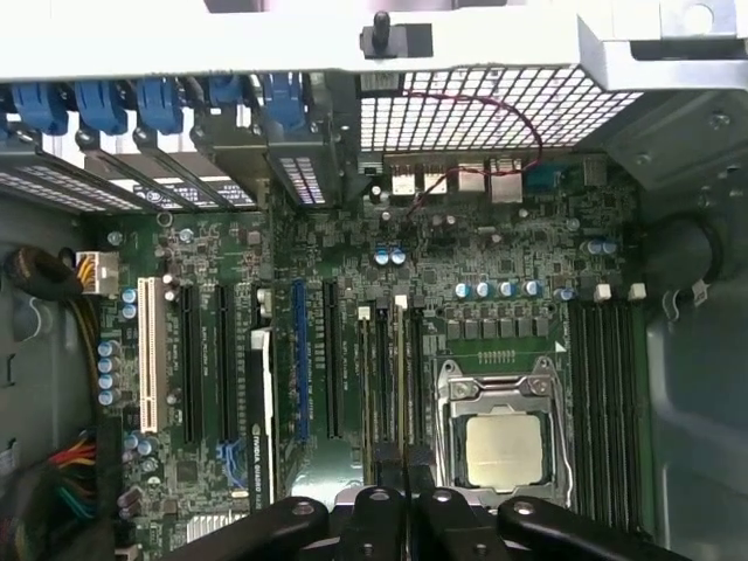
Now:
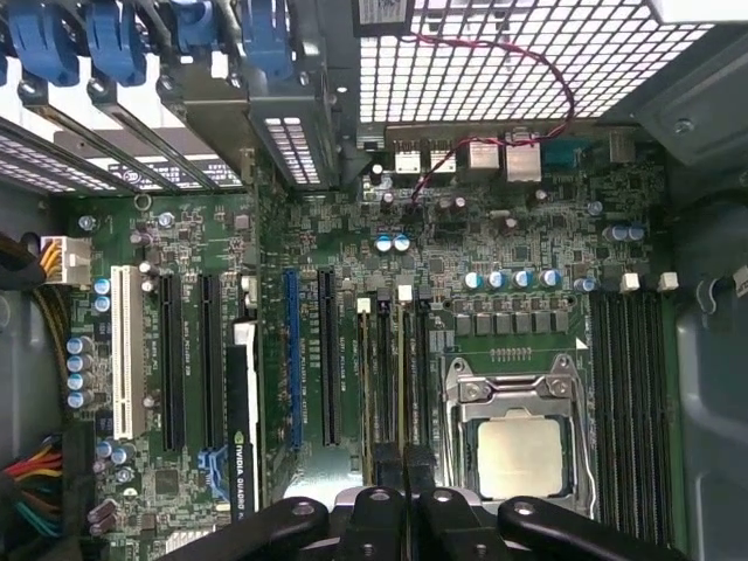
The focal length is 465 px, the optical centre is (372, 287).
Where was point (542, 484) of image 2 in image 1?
[524, 473]
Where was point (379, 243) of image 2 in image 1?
[378, 257]
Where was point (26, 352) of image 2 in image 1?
[62, 354]
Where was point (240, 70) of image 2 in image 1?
[260, 120]
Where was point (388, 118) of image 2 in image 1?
[386, 148]
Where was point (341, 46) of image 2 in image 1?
[345, 96]
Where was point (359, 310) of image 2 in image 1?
[360, 317]
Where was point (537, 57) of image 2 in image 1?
[509, 108]
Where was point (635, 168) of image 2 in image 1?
[609, 189]
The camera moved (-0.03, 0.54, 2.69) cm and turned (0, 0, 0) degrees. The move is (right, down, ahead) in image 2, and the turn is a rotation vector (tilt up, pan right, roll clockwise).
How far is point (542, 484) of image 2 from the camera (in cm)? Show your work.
Same point in image 1: (524, 473)
Lens distortion: small
Without the rotation = (524, 473) rotated by (0, 0, 0) degrees = (524, 473)
Parallax in x = 524 - 542 = -18 px
Pixels from centre = 524 - 372 = 152 px
Depth = (focal length * move right - pixels from centre * move ahead) / parallax = (465 * (-0.03) - 152 * 2.69) / (-18) = (-13.95 - 408.88) / (-18) = -422.83 / (-18) = 23.5 cm
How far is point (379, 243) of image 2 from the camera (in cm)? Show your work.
Same point in image 1: (378, 257)
Lens distortion: small
Without the rotation = (378, 257) rotated by (0, 0, 0) degrees = (378, 257)
Parallax in y = 257 - 243 = 14 px
Pixels from centre = 257 - 287 = -30 px
Depth = (focal length * move down - pixels from centre * move ahead) / parallax = (465 * 0.54 - (-30) * 2.69) / 14 = (251.1 - (-80.7)) / 14 = 331.8 / 14 = 23.7 cm
